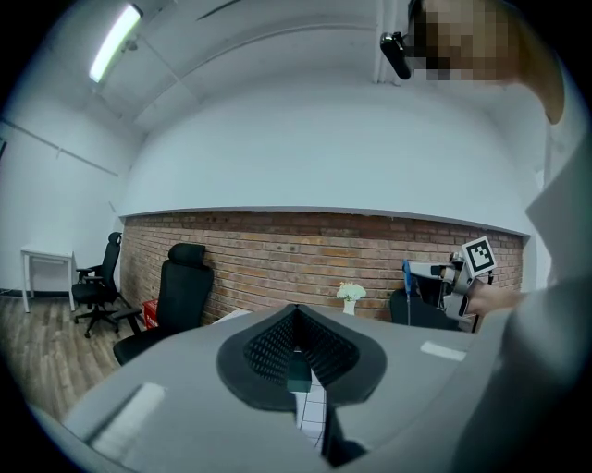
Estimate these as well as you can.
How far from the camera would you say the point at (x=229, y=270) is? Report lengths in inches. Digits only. 35.9
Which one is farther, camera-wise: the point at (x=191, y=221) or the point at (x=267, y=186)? point at (x=191, y=221)
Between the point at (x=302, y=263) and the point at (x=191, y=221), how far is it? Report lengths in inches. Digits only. 40.7
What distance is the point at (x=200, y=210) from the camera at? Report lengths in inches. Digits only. 36.4
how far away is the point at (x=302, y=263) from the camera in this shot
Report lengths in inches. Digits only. 32.3
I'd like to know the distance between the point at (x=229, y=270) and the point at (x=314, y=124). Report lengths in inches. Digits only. 46.3
